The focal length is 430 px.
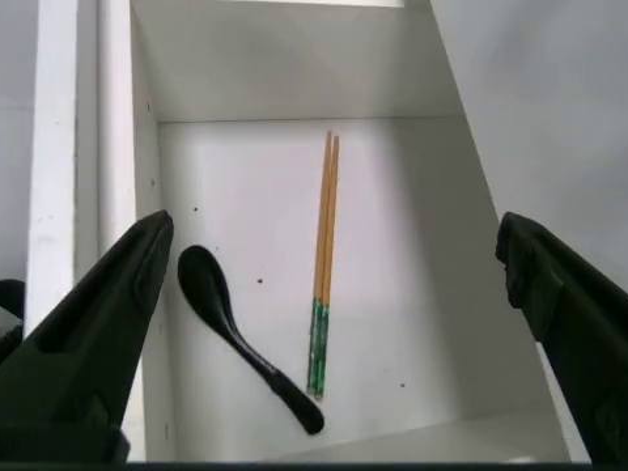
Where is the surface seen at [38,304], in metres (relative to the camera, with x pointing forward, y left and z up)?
(0.157, 0.104, -0.026)

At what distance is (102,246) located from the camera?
0.20 m

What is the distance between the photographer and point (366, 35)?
0.32 metres

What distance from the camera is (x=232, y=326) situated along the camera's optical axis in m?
0.33

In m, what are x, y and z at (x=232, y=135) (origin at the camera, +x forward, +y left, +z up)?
(0.390, 0.076, 0.092)

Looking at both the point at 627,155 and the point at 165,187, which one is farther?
the point at 165,187

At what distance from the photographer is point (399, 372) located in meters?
0.35

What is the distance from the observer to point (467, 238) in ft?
1.30

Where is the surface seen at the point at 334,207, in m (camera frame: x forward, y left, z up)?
(0.383, -0.017, 0.025)

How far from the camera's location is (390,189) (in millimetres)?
401

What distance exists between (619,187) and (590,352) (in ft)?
0.31

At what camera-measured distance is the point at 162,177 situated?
14.40 inches

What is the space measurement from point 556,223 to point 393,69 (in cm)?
22.8

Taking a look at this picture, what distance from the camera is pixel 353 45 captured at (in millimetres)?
326

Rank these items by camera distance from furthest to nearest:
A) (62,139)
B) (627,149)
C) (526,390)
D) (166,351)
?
(526,390), (166,351), (62,139), (627,149)

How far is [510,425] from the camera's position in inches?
12.21

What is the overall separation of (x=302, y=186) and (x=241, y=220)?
64 mm

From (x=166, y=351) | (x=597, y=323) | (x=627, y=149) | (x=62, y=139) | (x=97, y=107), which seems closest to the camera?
(x=597, y=323)

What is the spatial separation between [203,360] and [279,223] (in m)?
0.13

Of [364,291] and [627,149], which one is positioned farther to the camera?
[364,291]

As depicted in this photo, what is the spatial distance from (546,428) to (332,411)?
14.9 centimetres

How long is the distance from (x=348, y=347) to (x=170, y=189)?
0.20 metres

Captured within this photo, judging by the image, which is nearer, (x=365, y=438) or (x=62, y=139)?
(x=62, y=139)
